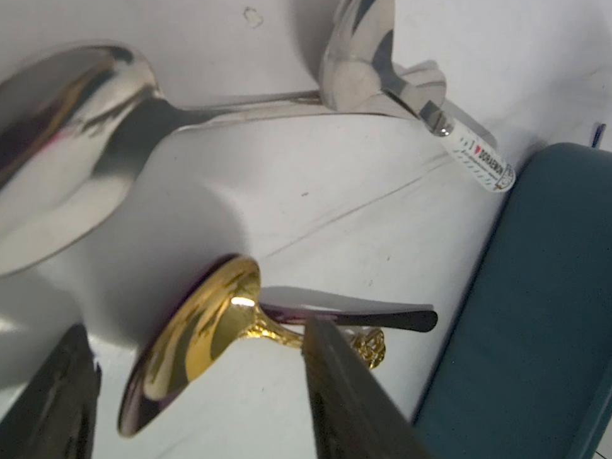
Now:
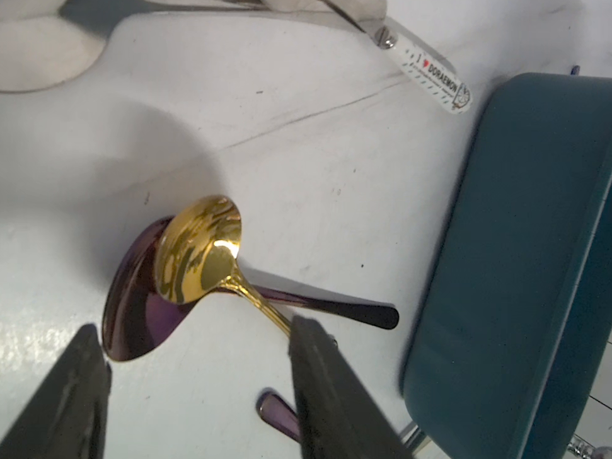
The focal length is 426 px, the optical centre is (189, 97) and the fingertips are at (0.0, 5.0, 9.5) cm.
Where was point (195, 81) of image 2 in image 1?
[239, 191]
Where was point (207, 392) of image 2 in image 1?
out of view
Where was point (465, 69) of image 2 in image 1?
[506, 138]
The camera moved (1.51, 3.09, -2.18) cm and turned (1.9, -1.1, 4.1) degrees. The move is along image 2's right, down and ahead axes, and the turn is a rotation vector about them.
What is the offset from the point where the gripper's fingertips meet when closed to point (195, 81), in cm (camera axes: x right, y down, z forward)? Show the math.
Same point in image 1: (239, 191)
Lens distortion: small
Without the rotation = (239, 191) rotated by (-1.9, 1.1, -4.1) degrees = (255, 202)
Parallax in y = 202 − 81 = 121 px
Pixels from centre = 202 − 97 = 105 px
Depth = (focal length × move down − pixels from centre × move ahead) / parallax = (426 × 3.09 − 105 × (-2.18)) / 121 = (1316.34 − (-228.9)) / 121 = 1545.24 / 121 = 12.8 cm
Right of the camera = (x − centre x) × depth / focal length = (195 − 189) × 12.8 / 426 = 0.2 cm
Down from the camera = (y − centre y) × depth / focal length = (81 − 97) × 12.8 / 426 = -0.5 cm
Offset = (right, down, depth) − fingertips = (0.2, -0.5, 12.8) − (0.0, 5.0, 9.5) = (0.2, -5.5, 3.3) cm
Between the fingers? no
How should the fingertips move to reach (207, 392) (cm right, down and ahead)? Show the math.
Same point in image 1: out of view, so can't triangulate
Estimated depth ≈ 17.0 cm
Right of the camera ≈ 0.7 cm
Down from the camera ≈ 11.0 cm
Offset = (right, down, depth) − fingertips = (0.7, 11.0, 17.0) − (0.0, 5.0, 9.5) = (0.7, 6.0, 7.5) cm
Between the fingers? no
